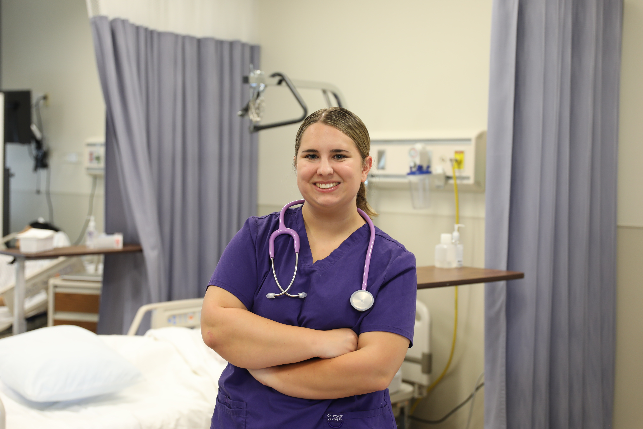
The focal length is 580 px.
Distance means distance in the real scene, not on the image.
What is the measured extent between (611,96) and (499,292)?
38.3 inches

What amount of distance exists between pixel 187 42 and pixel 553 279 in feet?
7.68

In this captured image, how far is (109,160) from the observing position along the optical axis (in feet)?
10.5

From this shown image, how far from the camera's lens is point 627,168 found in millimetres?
2451

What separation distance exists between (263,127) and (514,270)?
1.39 m

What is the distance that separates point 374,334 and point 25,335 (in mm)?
1484

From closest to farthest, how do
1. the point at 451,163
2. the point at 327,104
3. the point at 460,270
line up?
the point at 460,270, the point at 451,163, the point at 327,104

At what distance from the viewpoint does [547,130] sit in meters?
2.13

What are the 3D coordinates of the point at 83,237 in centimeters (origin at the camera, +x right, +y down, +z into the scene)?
(-196, 19, 481)

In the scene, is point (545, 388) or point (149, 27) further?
point (149, 27)

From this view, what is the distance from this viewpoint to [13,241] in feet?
16.2

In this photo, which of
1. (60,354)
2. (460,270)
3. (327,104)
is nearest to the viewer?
(60,354)

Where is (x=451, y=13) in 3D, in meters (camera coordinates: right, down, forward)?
(0.64, -0.98, 2.87)

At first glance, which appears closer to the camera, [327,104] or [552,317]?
[552,317]

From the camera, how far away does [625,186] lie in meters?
2.46

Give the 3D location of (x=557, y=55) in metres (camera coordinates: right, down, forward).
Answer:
(0.86, -0.58, 2.13)

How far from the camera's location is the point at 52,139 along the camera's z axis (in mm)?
5001

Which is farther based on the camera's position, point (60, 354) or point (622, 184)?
point (622, 184)

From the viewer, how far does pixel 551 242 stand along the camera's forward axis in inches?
85.1

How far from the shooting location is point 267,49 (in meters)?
3.73

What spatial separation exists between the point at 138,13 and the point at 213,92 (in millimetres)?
581

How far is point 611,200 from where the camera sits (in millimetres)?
2410

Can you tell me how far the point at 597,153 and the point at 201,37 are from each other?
225 cm
